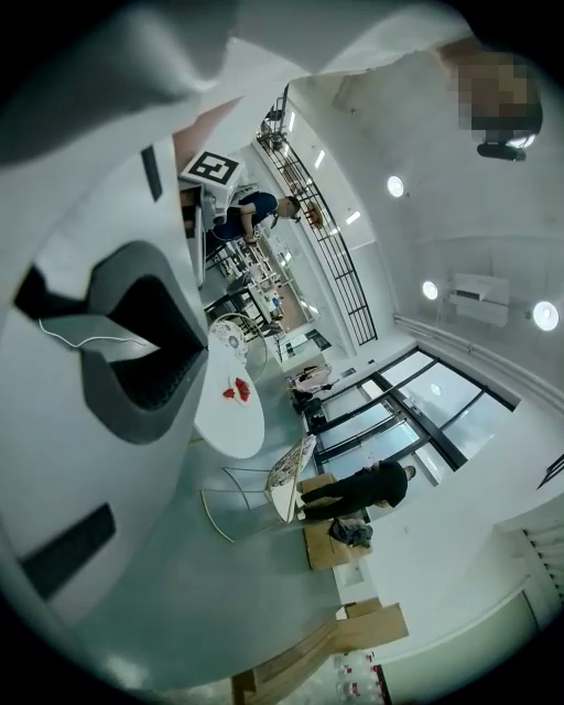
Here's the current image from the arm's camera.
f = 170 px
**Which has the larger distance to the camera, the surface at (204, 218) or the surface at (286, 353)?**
The more distant is the surface at (286, 353).

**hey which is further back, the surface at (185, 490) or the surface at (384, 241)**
The surface at (384, 241) sits farther back.

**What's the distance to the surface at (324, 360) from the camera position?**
That's 5.6 m.

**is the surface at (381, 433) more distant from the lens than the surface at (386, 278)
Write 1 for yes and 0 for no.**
0

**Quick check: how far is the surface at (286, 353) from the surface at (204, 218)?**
Estimated: 6.2 m.

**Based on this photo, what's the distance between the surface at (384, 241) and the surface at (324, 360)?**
About 4.4 m apart.

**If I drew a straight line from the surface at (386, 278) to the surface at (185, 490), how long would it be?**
Around 6.7 m.

